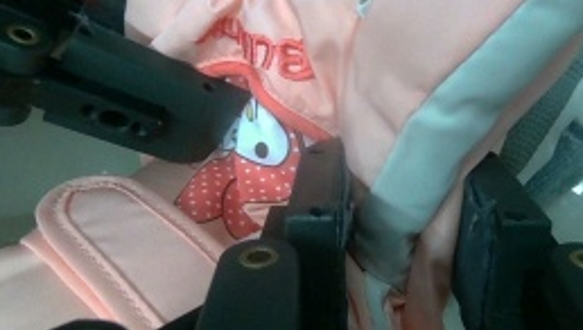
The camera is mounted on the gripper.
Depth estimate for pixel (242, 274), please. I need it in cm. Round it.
7 cm
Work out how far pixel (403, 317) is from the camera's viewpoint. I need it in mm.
96 mm
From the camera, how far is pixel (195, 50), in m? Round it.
0.10 m
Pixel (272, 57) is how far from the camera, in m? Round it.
0.10 m
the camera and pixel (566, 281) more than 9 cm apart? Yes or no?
no
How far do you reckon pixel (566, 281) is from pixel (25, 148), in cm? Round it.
18 cm
